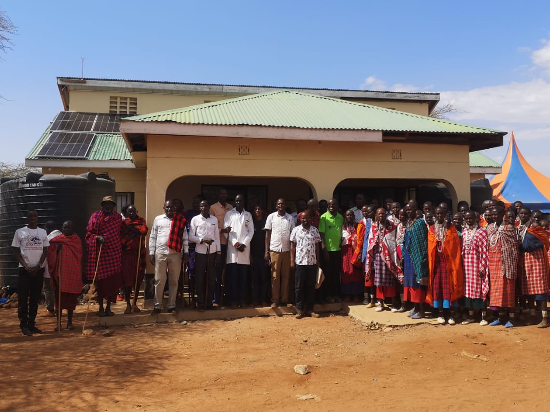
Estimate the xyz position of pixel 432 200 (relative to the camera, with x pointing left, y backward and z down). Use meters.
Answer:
(-3.78, -12.31, -0.13)

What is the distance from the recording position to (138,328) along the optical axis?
7753 millimetres

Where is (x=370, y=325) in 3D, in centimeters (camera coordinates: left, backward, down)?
(-140, -763, 174)

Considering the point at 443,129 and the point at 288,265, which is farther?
the point at 443,129

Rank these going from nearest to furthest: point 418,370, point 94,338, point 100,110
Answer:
point 418,370 → point 94,338 → point 100,110

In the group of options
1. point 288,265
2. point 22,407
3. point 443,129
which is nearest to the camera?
point 22,407

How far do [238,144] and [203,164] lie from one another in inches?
29.8

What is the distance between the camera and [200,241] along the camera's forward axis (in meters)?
7.98

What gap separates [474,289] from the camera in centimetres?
734

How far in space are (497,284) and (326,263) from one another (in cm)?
270

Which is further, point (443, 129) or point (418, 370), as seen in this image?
point (443, 129)

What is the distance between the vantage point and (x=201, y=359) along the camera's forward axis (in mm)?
6072

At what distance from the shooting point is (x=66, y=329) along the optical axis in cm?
775

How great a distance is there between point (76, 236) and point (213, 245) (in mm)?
2058

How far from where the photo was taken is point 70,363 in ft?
19.2

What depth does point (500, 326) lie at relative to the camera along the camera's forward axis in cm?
720

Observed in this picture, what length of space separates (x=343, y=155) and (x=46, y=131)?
9.43 meters

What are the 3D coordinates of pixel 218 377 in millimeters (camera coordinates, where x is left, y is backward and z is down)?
(585, -5442, 1765)

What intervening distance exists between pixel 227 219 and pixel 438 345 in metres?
3.72

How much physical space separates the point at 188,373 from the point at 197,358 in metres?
0.55

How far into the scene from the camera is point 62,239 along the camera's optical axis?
773 centimetres

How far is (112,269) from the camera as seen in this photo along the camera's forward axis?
8098 millimetres

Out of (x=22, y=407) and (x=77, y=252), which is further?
(x=77, y=252)
